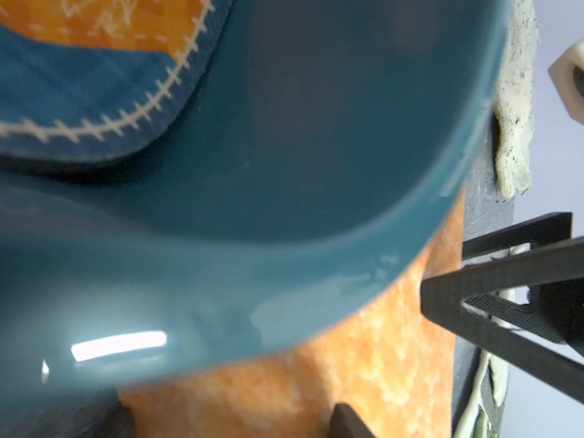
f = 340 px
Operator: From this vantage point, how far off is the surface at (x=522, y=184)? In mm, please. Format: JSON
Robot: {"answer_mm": 378}
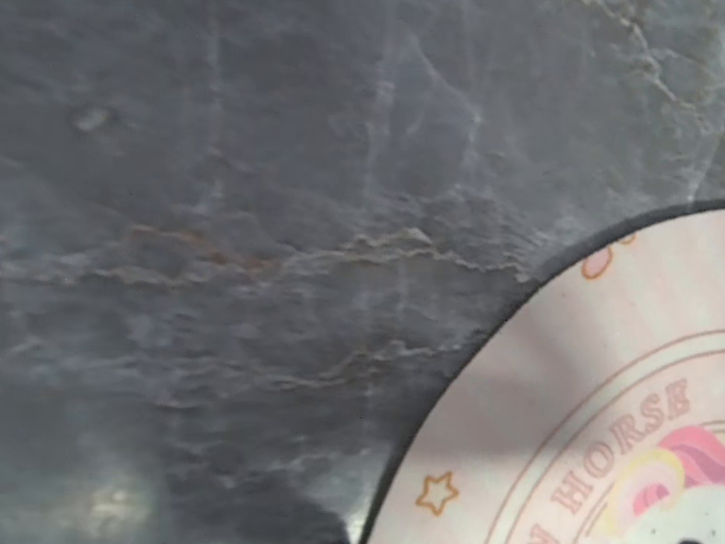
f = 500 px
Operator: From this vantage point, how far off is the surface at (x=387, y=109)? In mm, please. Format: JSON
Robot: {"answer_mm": 85}
